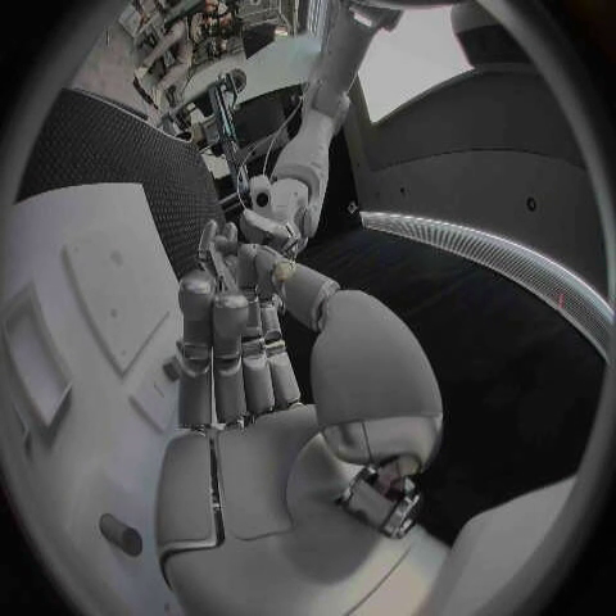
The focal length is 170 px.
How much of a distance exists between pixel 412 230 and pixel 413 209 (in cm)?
22.8

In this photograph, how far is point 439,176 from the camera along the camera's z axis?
114.3 centimetres

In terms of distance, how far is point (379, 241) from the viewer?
1847mm

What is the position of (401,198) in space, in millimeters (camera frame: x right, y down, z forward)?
(1189, -1063, 1740)

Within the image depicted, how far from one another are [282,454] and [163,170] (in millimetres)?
413

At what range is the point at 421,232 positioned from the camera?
4.831 ft

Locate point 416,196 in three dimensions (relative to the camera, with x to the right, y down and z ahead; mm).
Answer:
(1249, -976, 1514)

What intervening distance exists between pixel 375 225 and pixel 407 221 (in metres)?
0.701

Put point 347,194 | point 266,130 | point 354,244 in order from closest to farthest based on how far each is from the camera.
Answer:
point 266,130
point 354,244
point 347,194

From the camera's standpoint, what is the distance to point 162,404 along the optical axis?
0.466ft

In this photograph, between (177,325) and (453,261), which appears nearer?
(177,325)

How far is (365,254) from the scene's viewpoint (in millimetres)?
1692

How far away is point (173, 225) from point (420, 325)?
1.021 metres

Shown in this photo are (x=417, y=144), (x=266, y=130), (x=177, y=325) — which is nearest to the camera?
(x=177, y=325)

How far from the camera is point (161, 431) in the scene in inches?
5.11

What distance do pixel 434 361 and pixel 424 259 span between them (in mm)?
905

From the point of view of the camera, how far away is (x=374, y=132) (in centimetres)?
172.1

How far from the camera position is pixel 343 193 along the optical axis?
254.5cm

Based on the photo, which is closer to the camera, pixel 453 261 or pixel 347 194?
pixel 453 261

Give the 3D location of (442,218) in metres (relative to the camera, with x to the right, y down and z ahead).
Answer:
(1.360, -0.696, 1.280)

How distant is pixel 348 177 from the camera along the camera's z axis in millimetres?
2482

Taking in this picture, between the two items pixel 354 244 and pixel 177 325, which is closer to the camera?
pixel 177 325

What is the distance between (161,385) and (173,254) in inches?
7.28
